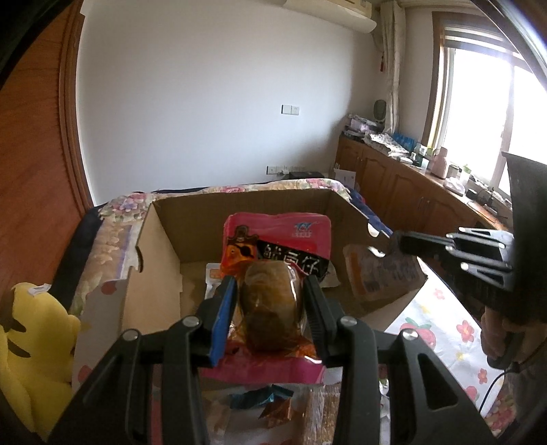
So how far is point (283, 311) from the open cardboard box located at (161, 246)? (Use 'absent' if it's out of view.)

approximately 23.5 centimetres

